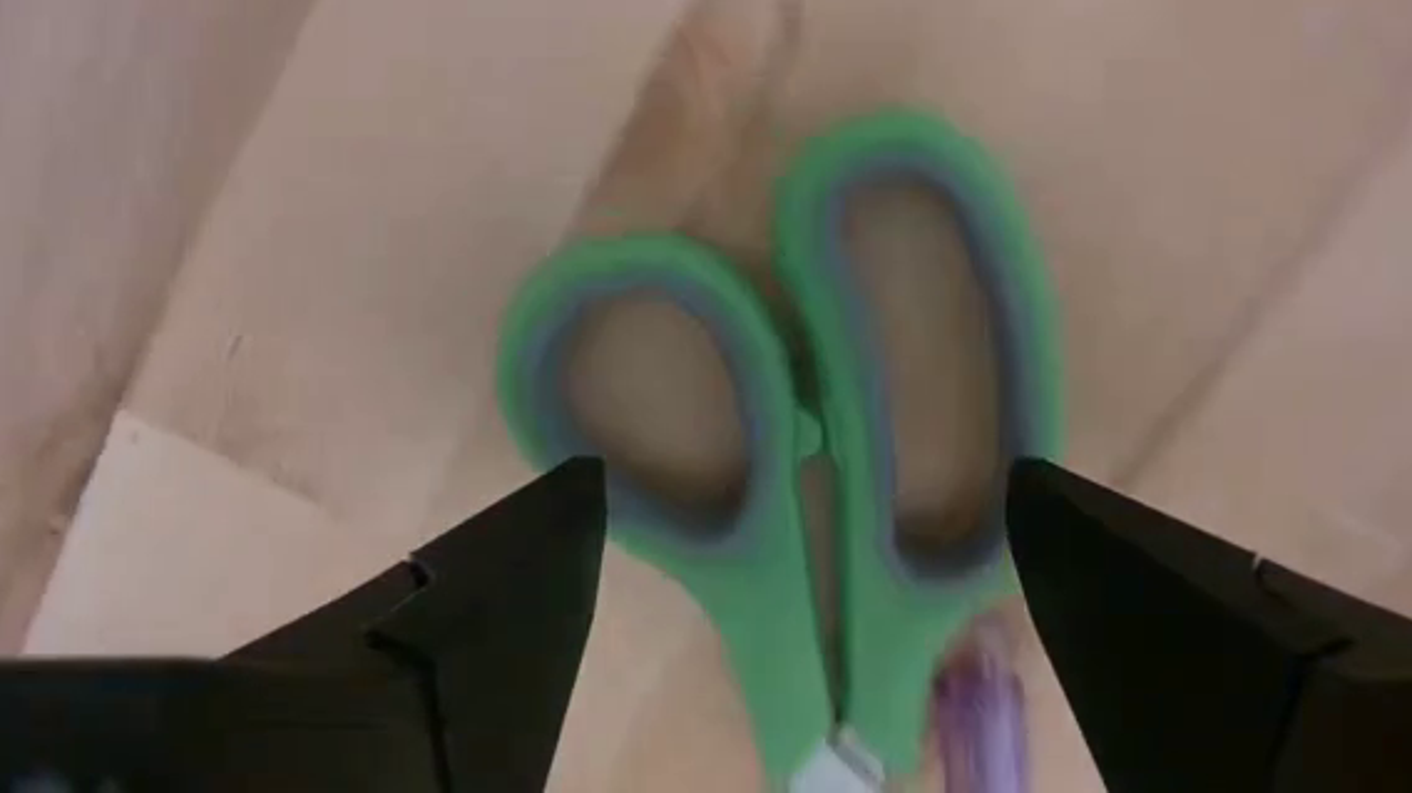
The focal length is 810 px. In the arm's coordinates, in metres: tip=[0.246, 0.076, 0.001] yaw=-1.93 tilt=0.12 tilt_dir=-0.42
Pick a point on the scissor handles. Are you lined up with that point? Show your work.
Scissor handles: pixel (784, 406)
Spot straight below the gripper: (812, 465)
Gap right in the image ~ -0.004 m
Gap up in the image ~ 0.009 m
Image right, in the arm's axes = (cos(yaw), sin(yaw)) = (cos(-1.93), sin(-1.93)) = (-0.352, -0.936)
Image up, in the arm's axes = (-sin(yaw), cos(yaw)) = (0.936, -0.352)
Move = gap right * image right + gap up * image up = -0.004 * (-0.352, -0.936) + 0.009 * (0.936, -0.352) = (0.010, 0.001) m
Goal = tip + move = (0.246, 0.076) + (0.010, 0.001) = (0.256, 0.077) m
Distance to move = sqrt(0.010**2 + 0.001**2) = 0.010 m
Lined up (within 0.02 m)? 0.010 < 0.02, so yes
